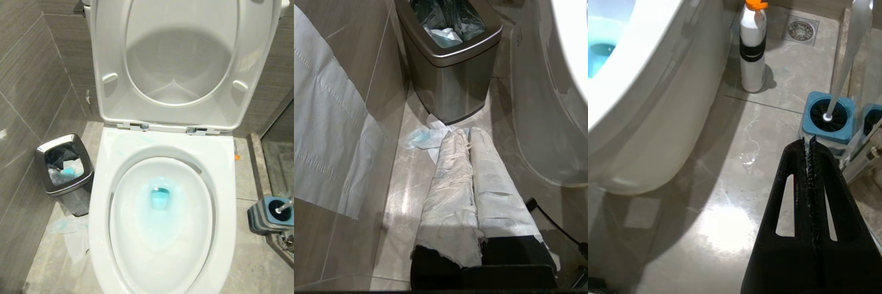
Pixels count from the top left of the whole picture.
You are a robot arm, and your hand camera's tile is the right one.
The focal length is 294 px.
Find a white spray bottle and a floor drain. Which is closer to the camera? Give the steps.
White spray bottle: pixel (751, 50), depth ~ 65.6 cm
Floor drain: pixel (800, 30), depth ~ 90.9 cm
Compare the depths: 65.6 < 90.9
Closer: white spray bottle
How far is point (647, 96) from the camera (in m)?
0.388
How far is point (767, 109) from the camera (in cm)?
79.7
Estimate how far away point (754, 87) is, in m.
0.787
